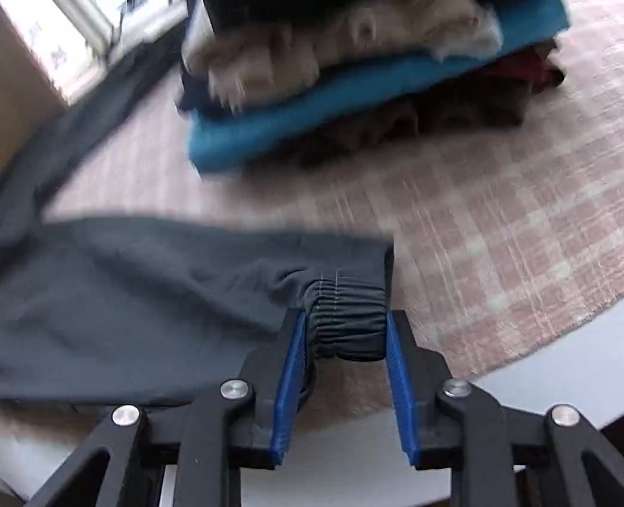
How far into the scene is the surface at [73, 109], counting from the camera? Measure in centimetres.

48.8 cm.

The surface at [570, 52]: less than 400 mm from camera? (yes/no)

Yes.

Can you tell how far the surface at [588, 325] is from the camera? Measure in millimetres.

162 mm.

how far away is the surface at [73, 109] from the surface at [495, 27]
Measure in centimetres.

61.4 cm.

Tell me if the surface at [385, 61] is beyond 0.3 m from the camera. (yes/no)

No.

